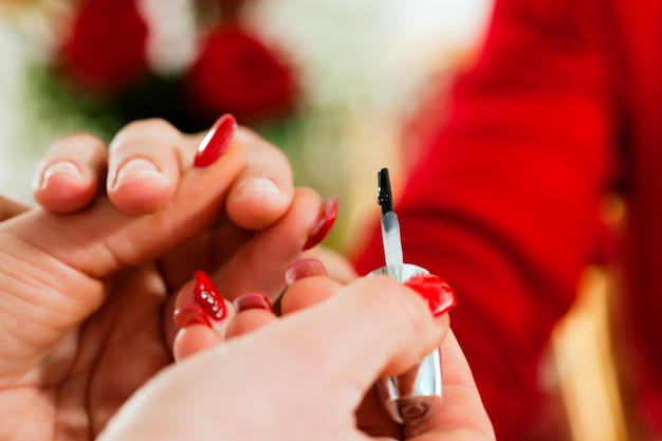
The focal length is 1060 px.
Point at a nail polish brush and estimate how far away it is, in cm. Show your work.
Pixel: (427, 371)
Edge pixels: (383, 168), (417, 420)
Apparent span = √((417 - 383)² + (420 - 168)²) = 254 px
Real span ≈ 6.7 cm
Depth = focal length · real span / apparent span = 1060 · 6.7 / 254 = 28.0 cm
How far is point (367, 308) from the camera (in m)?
0.252
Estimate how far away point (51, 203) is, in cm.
32.9
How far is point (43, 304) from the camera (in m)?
0.335
